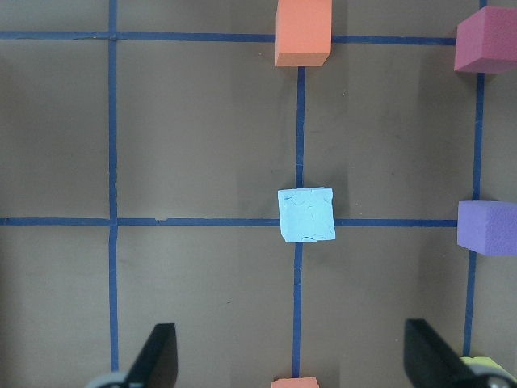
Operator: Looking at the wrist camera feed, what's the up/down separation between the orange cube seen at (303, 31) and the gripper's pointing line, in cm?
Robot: Up: 21.0 cm
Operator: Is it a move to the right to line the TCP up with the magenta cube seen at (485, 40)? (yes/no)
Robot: Yes
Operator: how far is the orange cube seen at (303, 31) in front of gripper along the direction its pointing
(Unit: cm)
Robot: 28.9 cm
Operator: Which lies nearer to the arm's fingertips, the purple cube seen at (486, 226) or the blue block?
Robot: The blue block
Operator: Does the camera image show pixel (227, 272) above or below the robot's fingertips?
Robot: Above
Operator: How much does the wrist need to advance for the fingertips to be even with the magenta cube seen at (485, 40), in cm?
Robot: 29.3 cm
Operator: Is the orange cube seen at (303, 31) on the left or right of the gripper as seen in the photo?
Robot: Right
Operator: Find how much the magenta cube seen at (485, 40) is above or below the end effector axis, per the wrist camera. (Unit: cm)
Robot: Up: 20.3 cm
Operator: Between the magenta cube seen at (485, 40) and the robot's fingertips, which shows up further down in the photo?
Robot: The robot's fingertips
